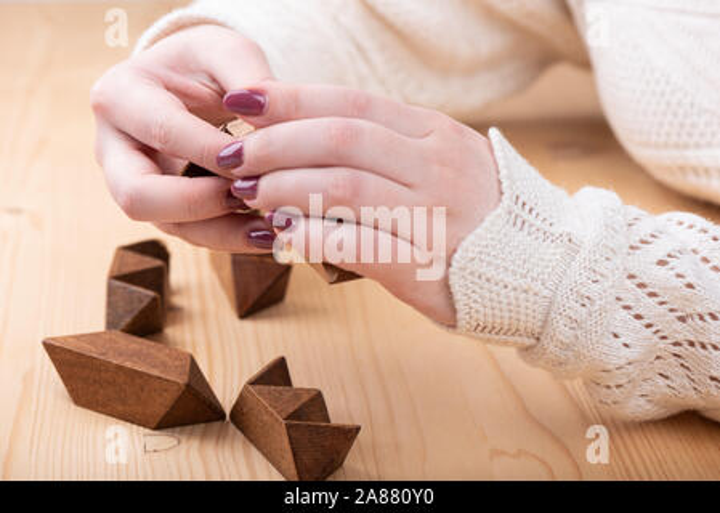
The width of the faceted wooden block at (133, 380) is 3 cm.
Looking through the camera, the sweater cuff at (513, 257) is about 60 cm away.
